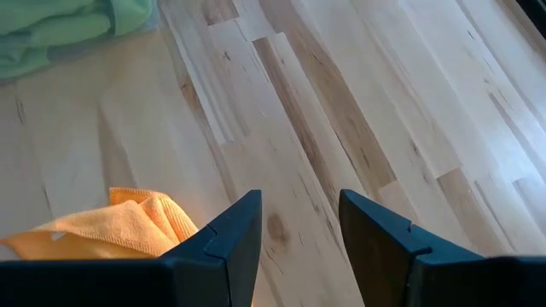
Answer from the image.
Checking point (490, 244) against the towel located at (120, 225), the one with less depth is the towel located at (120, 225).
